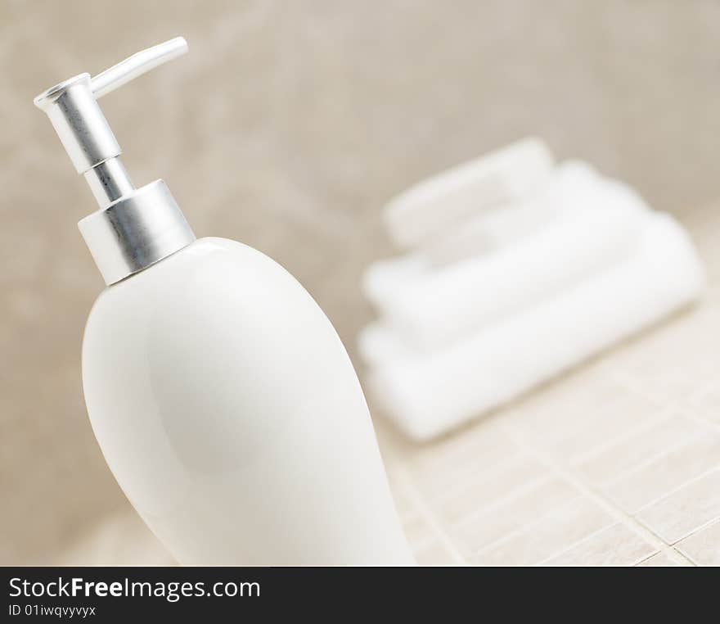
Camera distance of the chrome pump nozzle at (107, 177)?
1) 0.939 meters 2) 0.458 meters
2

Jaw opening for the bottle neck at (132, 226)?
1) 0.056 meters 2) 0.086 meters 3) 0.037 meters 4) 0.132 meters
3

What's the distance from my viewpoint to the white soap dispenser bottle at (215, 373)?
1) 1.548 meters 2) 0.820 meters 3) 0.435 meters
3

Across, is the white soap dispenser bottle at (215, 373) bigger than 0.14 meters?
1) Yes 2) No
2

